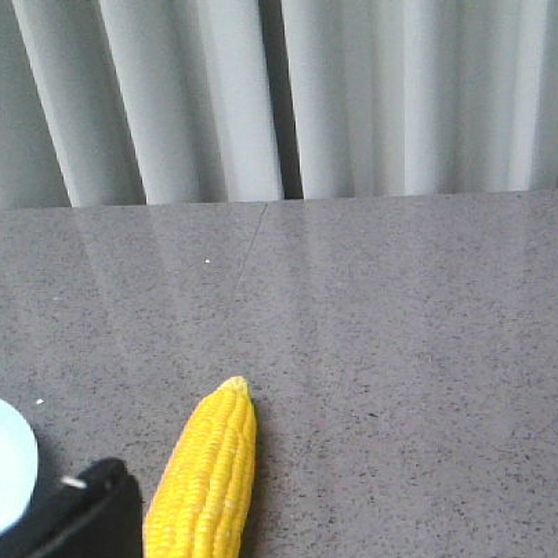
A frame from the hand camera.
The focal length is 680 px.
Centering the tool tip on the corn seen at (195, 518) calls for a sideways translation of 7.6 cm to the left.
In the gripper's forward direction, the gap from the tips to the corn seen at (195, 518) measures 16.4 cm.
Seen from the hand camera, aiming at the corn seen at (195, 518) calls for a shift down.
